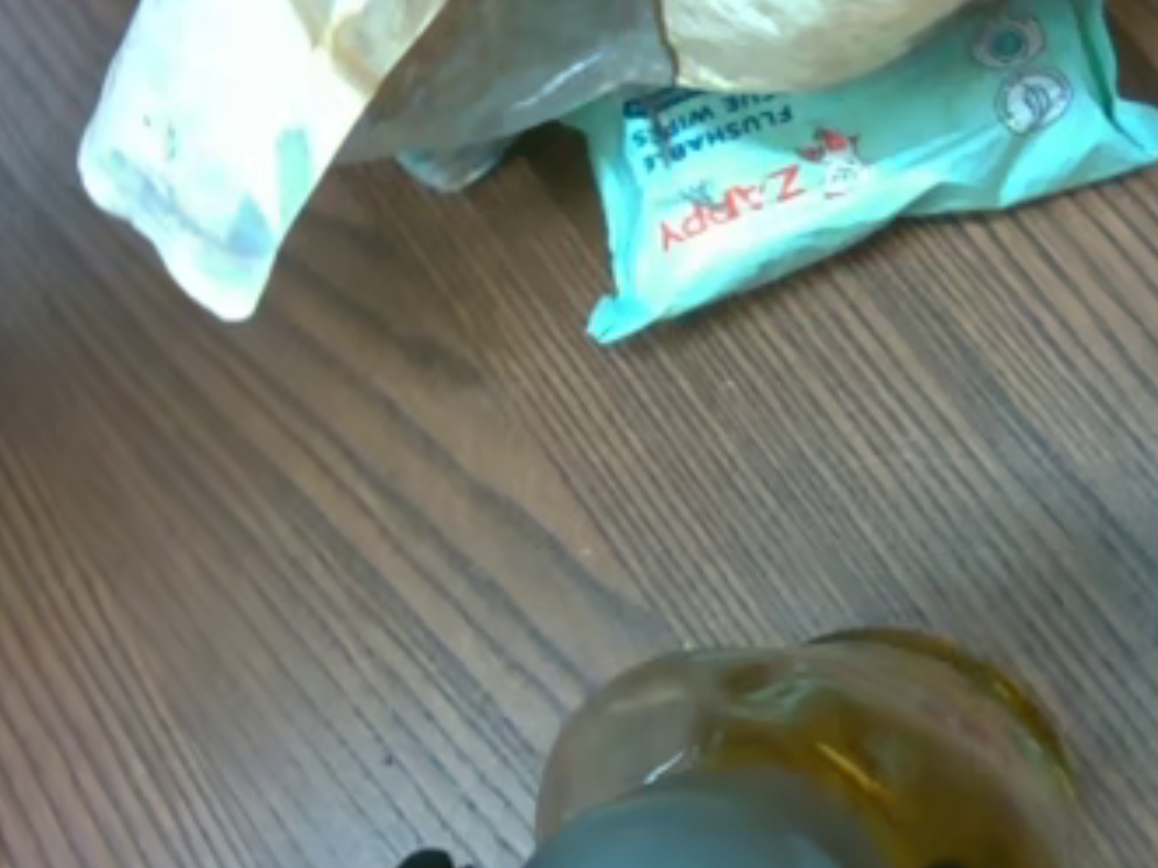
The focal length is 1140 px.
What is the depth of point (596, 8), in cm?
19.8
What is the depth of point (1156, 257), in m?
0.233
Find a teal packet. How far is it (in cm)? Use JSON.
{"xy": [746, 180], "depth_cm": 22.6}
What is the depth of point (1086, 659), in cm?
23.0
